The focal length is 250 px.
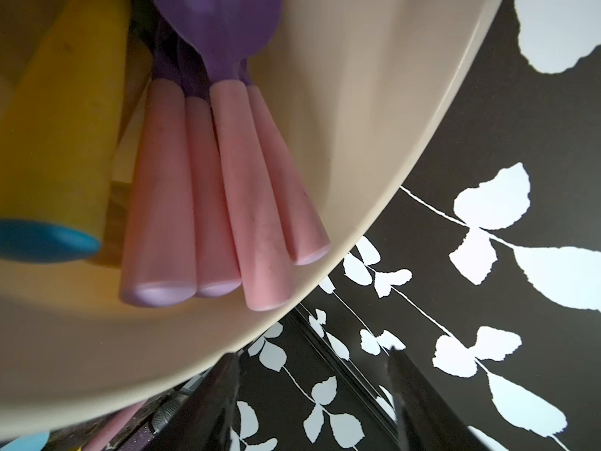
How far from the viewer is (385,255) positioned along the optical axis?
46.8 centimetres

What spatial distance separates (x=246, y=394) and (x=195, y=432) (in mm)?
863

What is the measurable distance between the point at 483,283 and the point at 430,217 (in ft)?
0.36

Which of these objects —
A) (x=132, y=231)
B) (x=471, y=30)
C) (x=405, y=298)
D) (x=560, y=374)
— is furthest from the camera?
(x=405, y=298)

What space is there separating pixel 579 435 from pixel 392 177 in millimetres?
480

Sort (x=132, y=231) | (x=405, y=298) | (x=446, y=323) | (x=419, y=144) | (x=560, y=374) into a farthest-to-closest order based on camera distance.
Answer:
(x=405, y=298), (x=446, y=323), (x=560, y=374), (x=419, y=144), (x=132, y=231)

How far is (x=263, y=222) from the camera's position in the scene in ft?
0.39

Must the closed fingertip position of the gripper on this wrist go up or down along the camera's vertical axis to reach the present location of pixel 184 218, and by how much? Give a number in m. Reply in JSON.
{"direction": "up", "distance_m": 0.051}

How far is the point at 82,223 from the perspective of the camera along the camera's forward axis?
65mm

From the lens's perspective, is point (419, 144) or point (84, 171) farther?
point (419, 144)

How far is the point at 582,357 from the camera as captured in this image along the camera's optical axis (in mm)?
295

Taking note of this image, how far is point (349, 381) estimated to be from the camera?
2.693ft

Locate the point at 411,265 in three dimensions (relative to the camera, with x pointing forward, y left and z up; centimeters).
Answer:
(43.2, -19.3, -6.4)

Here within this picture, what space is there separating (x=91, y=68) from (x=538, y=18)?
1.016 feet

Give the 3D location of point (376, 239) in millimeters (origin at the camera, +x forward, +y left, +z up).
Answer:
(466, -143, -25)

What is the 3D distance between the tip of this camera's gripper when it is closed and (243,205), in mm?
68

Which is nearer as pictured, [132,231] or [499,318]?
[132,231]

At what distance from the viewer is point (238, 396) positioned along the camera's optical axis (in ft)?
0.28

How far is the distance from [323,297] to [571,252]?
0.55m

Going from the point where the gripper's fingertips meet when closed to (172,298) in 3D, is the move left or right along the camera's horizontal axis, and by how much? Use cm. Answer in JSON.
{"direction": "left", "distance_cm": 5.0}

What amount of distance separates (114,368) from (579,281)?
401 mm

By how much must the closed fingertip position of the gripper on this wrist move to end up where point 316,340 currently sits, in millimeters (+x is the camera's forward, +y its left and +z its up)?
(791, -54, -325)

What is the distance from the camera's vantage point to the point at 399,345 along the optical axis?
1.835 feet

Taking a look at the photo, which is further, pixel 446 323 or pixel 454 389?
pixel 454 389

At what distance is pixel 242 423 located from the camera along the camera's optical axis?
0.75m

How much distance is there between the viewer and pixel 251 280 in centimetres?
11.7

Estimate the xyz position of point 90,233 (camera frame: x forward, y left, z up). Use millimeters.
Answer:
(68, 54, -2)
